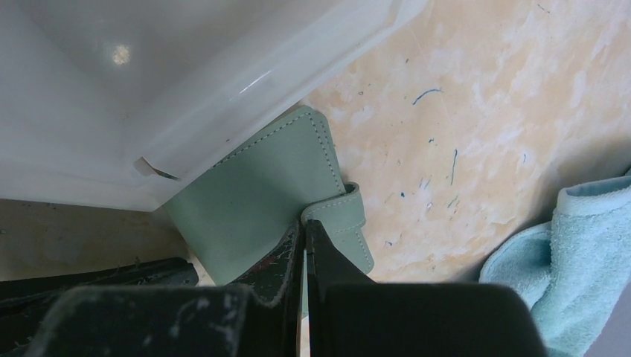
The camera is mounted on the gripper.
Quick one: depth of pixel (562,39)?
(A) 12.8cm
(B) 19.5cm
(B)
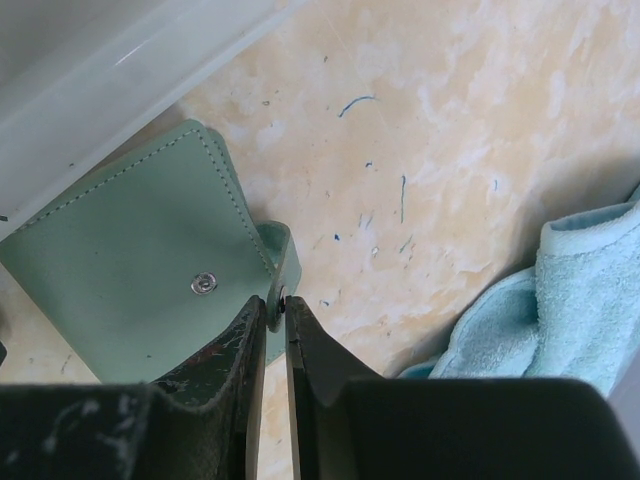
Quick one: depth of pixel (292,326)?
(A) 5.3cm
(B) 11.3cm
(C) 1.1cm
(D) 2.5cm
(B)
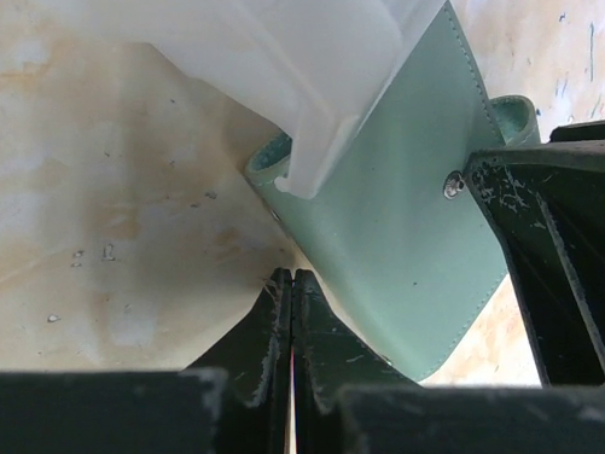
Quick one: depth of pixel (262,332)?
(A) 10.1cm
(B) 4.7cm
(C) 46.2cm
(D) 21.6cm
(A)
